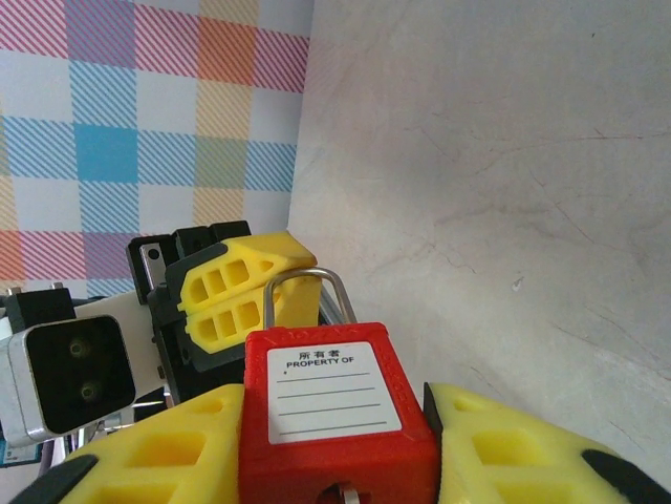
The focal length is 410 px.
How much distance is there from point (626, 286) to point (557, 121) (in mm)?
94

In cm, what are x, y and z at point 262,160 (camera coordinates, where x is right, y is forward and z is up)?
(-12.0, 72.6, 16.4)

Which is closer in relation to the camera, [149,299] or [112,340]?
[112,340]

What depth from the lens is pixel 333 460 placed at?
0.075 meters

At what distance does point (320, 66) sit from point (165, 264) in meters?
0.457

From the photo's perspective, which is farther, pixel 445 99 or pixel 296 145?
pixel 296 145

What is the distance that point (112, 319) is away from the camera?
0.616 ft

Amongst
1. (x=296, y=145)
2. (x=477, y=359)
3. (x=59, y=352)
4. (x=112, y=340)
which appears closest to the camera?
(x=59, y=352)

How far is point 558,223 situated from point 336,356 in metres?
0.178

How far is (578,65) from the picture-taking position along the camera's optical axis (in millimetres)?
210

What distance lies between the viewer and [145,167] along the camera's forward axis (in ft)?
2.200

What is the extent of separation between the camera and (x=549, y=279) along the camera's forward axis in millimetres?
227

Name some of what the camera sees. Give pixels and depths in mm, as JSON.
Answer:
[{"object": "red padlock", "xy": [333, 404], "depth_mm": 86}]

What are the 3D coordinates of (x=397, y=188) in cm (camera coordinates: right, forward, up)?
(6.2, 38.1, 6.0)

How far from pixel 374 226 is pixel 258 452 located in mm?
358

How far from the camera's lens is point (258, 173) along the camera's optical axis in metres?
0.735

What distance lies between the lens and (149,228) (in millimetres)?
711

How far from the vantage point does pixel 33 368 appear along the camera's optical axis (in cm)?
15.0
